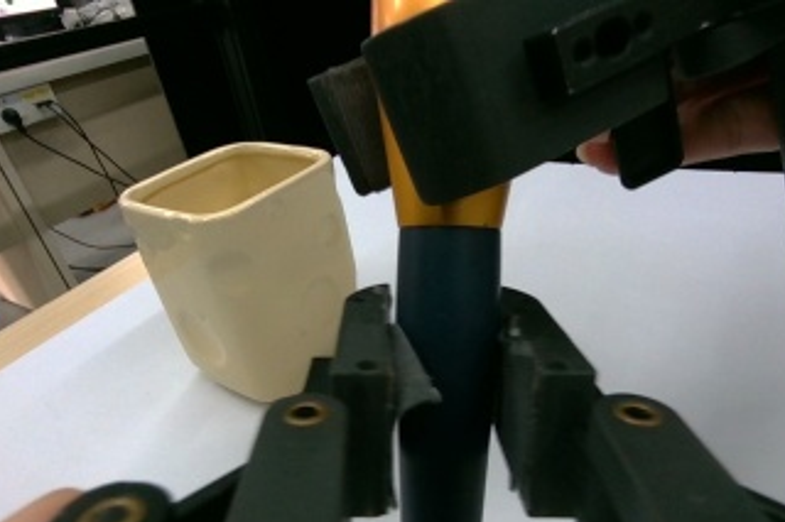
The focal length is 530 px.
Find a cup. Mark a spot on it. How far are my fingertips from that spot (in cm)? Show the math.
Where the fingertips would meet: at (440, 328), depth ≈ 11.4 cm
Cup: at (234, 216), depth ≈ 21.5 cm
Forward = object depth - fingertip depth = 21.5 - 11.4 = 10.1 cm
Right of the fingertips ≈ -7.4 cm
Down from the fingertips ≈ -3.8 cm
Distance = sqrt(forward^2 + right^2 + down^2) = sqrt(10.1^2 + (-7.4)^2 + (-3.8)^2) = 13.1 cm
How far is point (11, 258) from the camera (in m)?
1.564
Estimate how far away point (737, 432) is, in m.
0.226
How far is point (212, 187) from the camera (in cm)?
28.4
